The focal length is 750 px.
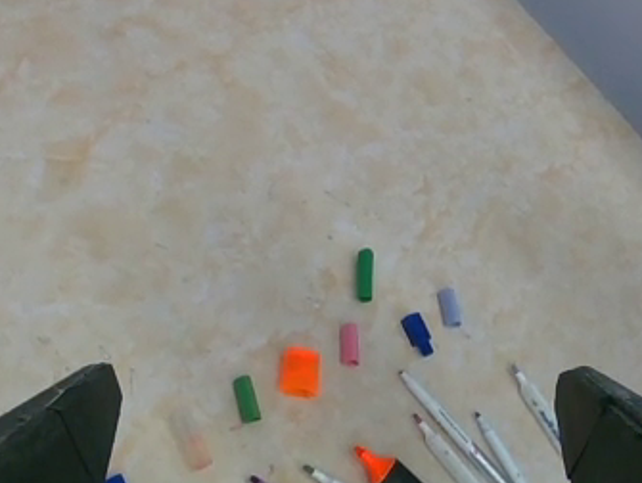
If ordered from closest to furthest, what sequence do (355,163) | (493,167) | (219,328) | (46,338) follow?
(46,338), (219,328), (355,163), (493,167)

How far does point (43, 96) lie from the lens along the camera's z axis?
0.57m

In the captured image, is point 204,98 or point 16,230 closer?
point 16,230

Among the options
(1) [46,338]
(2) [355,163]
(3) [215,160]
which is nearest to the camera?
(1) [46,338]

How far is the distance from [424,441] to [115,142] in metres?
0.32

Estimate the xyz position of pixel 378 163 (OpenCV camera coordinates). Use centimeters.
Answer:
(5.0, -6.6, 65.0)

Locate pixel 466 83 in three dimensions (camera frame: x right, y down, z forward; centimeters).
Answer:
(14.3, -15.4, 74.3)

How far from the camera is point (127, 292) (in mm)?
511

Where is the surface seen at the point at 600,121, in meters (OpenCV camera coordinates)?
(0.294, -0.125, 0.787)

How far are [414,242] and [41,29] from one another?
0.34 metres

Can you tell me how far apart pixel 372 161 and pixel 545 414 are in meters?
0.25

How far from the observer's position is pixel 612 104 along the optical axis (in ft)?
2.68

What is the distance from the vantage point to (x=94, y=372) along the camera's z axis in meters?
0.14

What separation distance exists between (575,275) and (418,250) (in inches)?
6.13

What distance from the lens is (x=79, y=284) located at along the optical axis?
1.646ft

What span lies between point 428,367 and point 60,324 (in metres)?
0.27

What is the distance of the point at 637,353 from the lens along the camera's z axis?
25.20 inches

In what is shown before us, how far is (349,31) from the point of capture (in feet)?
2.37

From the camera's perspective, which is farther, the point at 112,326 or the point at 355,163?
the point at 355,163

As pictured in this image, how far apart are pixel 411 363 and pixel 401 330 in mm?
27

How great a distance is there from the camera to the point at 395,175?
0.65m

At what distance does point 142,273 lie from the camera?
0.52 m

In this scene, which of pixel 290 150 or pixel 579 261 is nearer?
pixel 290 150
